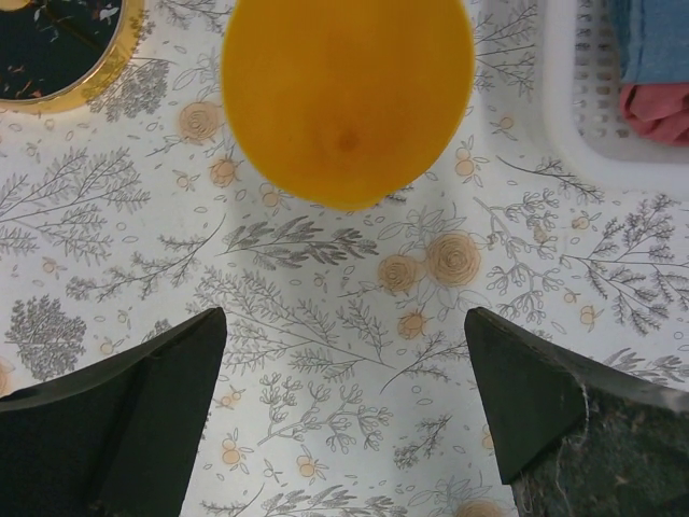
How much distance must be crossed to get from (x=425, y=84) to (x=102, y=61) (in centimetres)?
23.8

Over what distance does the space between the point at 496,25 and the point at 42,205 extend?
0.346m

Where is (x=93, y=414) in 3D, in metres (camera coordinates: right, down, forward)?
(-0.045, 0.026, 0.073)

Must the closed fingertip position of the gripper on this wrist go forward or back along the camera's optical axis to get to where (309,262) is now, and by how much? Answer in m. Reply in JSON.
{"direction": "forward", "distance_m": 0.153}

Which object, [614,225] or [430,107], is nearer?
[430,107]

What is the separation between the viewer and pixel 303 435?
312 mm

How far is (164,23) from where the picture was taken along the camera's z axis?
290mm

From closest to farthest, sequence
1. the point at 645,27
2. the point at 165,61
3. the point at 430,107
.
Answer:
the point at 430,107 < the point at 645,27 < the point at 165,61

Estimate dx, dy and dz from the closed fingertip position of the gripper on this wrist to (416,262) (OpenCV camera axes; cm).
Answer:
(4.9, -1.9, 15.3)

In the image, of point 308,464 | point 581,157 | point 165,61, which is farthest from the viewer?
point 308,464

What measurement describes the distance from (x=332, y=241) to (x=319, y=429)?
5.47 inches

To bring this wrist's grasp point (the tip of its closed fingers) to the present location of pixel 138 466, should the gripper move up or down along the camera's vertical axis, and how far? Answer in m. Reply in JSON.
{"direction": "down", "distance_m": 0.025}

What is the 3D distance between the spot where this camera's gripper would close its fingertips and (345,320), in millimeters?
158

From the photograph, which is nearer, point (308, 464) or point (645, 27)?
point (645, 27)

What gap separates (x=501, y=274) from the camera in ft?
0.993

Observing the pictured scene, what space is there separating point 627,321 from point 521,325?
0.256 ft

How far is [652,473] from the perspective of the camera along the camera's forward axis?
6.0 cm

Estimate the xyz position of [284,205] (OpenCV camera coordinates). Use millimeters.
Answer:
(-45, -41, 299)

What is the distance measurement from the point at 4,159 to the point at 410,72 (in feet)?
1.006

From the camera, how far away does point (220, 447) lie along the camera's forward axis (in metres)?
0.313

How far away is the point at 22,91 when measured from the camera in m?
0.274

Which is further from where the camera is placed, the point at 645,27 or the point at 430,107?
the point at 645,27

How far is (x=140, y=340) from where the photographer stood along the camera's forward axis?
30.7 centimetres

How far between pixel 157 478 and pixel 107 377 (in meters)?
0.029

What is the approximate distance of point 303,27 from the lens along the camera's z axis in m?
0.146

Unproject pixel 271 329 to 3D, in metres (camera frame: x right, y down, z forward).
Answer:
(-0.056, 0.048, 0.306)

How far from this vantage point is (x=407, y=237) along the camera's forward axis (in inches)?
11.85
